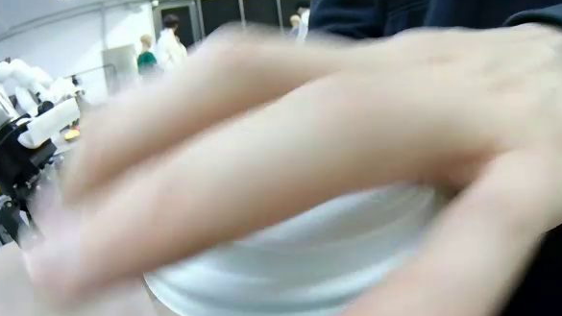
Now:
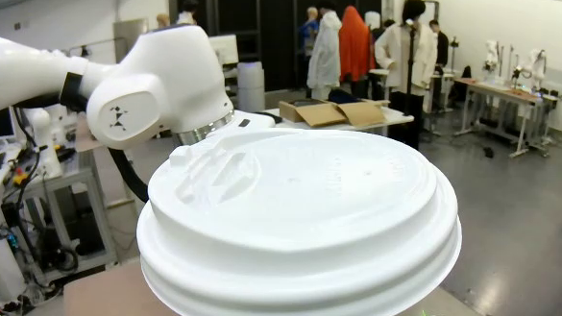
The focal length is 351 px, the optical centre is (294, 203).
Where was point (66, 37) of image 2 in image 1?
[57, 68]
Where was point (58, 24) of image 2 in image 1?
[47, 56]
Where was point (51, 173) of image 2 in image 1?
hidden
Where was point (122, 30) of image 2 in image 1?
[110, 57]
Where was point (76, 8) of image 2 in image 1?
[63, 39]
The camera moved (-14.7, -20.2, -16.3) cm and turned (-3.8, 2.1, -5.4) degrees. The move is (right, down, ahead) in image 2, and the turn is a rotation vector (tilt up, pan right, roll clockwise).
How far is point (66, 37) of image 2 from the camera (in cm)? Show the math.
Match in image 1: (57, 68)
Lens distortion: too large to triangulate
Estimated depth ≈ 455.1 cm
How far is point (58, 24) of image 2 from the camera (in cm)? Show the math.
Match in image 1: (47, 56)
Lens distortion: too large to triangulate
Estimated depth ≈ 436.2 cm
